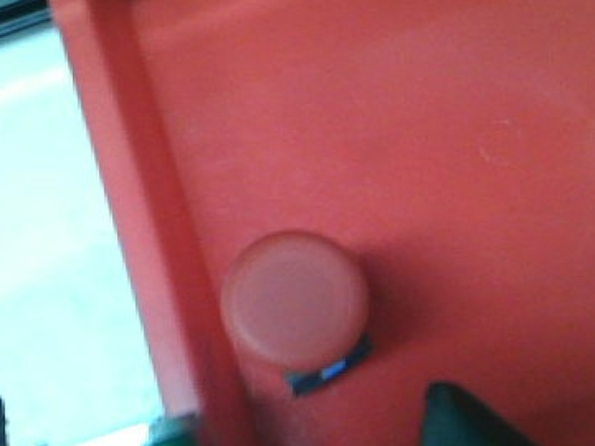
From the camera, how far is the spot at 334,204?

The camera is 294 millimetres from the spot at 334,204.

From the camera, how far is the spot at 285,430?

The camera is 274 millimetres from the spot at 285,430.

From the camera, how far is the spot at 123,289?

The camera is 291 millimetres from the spot at 123,289.

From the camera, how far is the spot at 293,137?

The camera is 300 millimetres from the spot at 293,137.

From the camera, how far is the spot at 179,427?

The camera is 214 millimetres from the spot at 179,427.

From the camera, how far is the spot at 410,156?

The camera is 296 millimetres from the spot at 410,156.

